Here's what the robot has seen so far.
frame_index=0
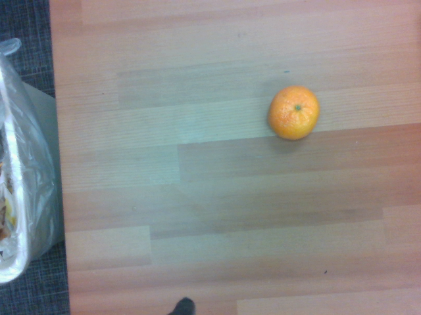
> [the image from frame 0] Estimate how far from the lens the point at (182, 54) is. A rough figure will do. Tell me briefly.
Roughly 17 in from the viewpoint.
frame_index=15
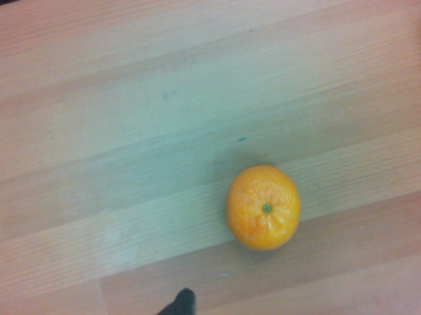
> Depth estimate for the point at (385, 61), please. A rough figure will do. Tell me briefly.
Around 12 in.
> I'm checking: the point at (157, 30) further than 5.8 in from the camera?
Yes.
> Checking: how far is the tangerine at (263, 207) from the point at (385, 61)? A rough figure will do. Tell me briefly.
Looks like 6 in.
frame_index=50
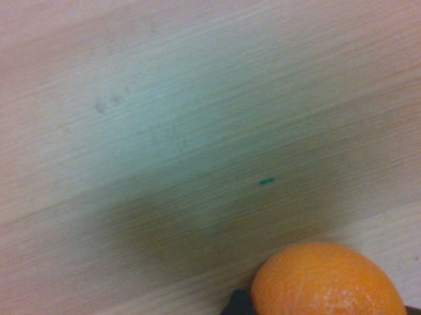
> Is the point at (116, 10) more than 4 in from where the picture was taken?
Yes.
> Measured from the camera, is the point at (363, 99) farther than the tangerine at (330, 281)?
Yes.
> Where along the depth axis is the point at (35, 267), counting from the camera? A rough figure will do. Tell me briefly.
About 5 in from the camera.
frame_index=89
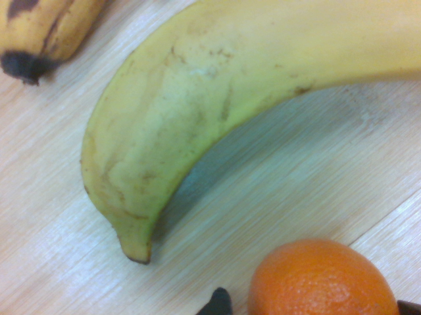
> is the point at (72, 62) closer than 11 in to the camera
Yes.
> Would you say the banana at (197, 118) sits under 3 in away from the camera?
No.
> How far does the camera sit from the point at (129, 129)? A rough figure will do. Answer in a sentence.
That's 5 in.
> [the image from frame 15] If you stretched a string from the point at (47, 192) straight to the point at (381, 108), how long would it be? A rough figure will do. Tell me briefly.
About 10 in apart.
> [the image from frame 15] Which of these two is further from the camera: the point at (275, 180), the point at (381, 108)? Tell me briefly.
The point at (381, 108).
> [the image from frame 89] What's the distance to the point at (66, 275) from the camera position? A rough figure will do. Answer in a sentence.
The camera is 6 in from the point at (66, 275).
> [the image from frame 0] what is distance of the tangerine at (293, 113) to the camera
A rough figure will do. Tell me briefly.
15 in or so.
